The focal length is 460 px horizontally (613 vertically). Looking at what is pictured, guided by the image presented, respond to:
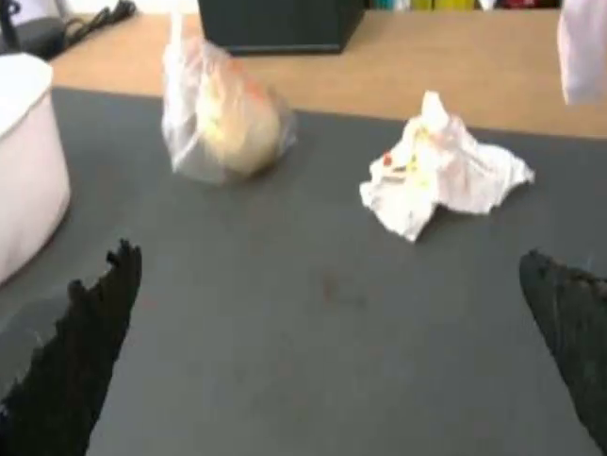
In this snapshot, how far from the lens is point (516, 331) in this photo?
0.271 metres

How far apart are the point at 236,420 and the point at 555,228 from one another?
235 millimetres

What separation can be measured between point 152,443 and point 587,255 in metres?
0.284

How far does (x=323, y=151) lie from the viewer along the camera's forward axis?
1.412 feet

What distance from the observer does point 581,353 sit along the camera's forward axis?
101mm

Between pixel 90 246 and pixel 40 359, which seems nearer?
pixel 40 359

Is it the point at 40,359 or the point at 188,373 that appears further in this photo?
the point at 188,373

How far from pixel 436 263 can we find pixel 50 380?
0.895ft

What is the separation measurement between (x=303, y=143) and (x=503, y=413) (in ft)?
0.872

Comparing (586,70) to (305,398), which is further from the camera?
(305,398)

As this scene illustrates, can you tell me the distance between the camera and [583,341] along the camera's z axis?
0.328 feet

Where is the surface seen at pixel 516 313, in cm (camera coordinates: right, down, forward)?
(12.8, 3.9, 27.9)

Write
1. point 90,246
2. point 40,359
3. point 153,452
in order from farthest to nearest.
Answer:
point 90,246 > point 153,452 > point 40,359

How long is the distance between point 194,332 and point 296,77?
0.327m

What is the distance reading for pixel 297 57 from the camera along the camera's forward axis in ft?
2.004

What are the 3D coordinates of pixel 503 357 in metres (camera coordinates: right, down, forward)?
(0.113, 0.055, 0.262)

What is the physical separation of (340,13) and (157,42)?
0.333 meters

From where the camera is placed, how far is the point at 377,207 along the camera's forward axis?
0.362m

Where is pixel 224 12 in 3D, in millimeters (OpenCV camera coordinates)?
(-105, -214, 632)

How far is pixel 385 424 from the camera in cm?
24.5

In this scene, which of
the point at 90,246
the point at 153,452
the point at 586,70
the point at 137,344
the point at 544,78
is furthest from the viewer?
the point at 544,78

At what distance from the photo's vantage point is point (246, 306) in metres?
0.317

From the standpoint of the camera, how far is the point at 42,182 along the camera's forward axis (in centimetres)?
37.6
